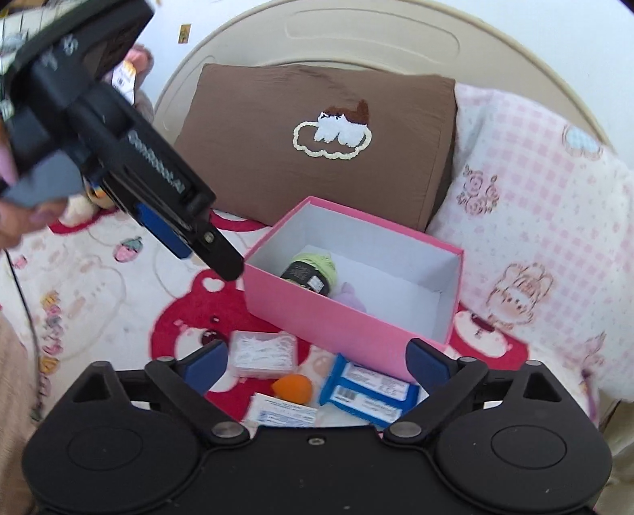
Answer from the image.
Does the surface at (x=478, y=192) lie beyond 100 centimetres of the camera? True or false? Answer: false
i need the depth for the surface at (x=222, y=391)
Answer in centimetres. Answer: 35.3 centimetres
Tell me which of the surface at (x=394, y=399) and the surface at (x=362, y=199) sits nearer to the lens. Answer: the surface at (x=394, y=399)
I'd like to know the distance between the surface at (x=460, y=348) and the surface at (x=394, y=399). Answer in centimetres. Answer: 16.2 centimetres
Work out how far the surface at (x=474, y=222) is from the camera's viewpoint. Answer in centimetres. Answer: 44.3 centimetres
